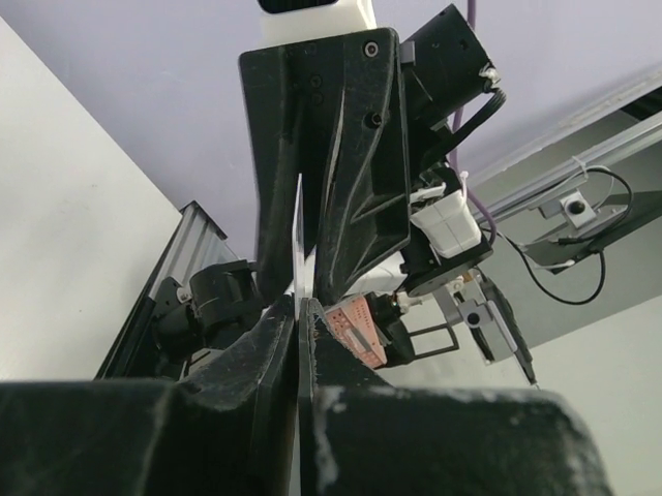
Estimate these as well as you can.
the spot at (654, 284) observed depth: 259cm
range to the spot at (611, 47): 75cm
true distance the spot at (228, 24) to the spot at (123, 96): 20cm
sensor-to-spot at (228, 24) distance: 63cm
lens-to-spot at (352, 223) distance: 19cm
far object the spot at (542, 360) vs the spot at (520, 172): the spot at (542, 360)
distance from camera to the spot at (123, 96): 68cm
